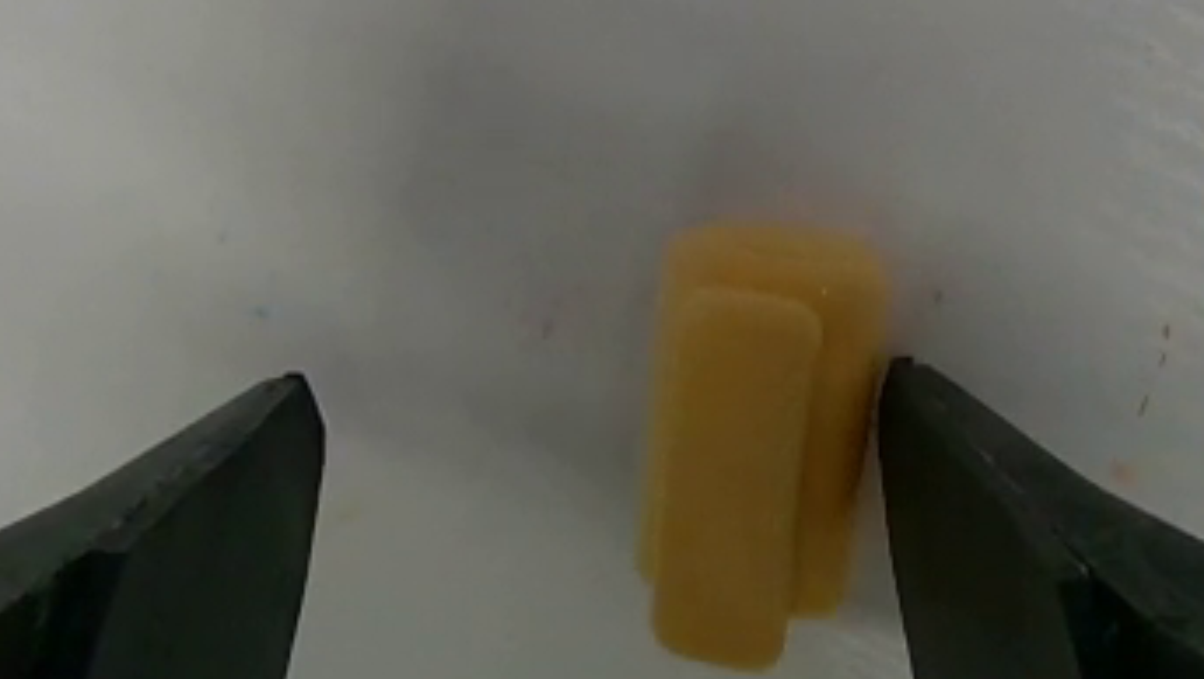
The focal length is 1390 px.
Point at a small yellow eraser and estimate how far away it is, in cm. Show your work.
Position in the image: (775, 316)
Opposite edges: (739, 667), (783, 228)
Span in pixels = sqrt((783 - 739)^2 + (667 - 228)^2) = 441 px
True span ≈ 4.7 cm
Distance = focal length * true span / span in pixels = 1390 * 4.7 / 441 = 14.8 cm
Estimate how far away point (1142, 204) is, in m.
0.14
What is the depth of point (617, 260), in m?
0.16
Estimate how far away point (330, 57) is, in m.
0.16
